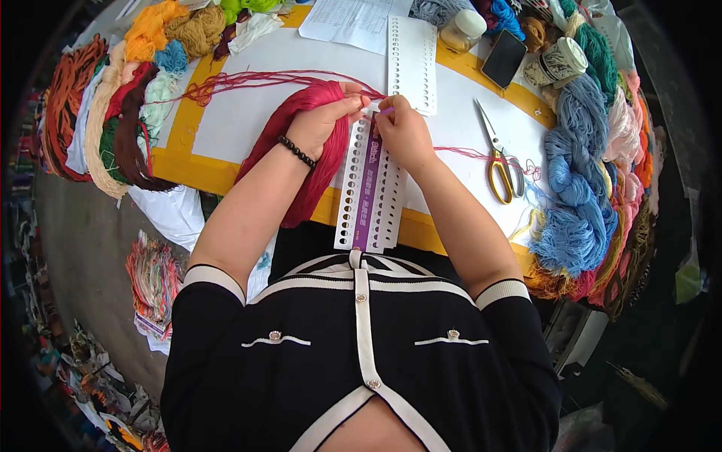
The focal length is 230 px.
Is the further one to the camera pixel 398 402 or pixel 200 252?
pixel 200 252

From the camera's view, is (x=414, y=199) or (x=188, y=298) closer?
(x=188, y=298)

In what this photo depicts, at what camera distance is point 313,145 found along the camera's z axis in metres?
0.296

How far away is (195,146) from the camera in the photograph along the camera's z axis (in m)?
0.369

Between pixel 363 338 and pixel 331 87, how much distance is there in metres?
0.324

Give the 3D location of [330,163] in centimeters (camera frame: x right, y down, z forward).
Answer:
(-4.0, -9.4, 33.3)

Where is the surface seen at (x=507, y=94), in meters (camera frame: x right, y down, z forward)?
(0.343, -0.303, 0.386)

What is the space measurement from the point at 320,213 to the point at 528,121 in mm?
526

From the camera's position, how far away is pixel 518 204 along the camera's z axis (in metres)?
0.414

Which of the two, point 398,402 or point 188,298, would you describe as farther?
point 188,298

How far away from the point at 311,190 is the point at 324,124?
0.105m

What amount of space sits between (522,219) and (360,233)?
0.361 metres

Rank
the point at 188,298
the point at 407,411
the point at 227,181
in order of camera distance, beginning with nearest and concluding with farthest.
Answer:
the point at 407,411 < the point at 188,298 < the point at 227,181

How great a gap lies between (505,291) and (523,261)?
10.27 inches

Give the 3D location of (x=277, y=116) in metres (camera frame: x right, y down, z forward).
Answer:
(-0.117, -0.164, 0.303)

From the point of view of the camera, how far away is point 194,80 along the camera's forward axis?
0.353 metres

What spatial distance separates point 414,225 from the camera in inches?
16.16

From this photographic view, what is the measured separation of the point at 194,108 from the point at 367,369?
555 mm

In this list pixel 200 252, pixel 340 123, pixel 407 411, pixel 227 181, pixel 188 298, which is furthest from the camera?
pixel 227 181

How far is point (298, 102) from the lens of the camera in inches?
10.72

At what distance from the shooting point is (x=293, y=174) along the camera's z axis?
0.996ft

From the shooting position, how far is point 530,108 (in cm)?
39.5

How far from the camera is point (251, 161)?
1.151 ft
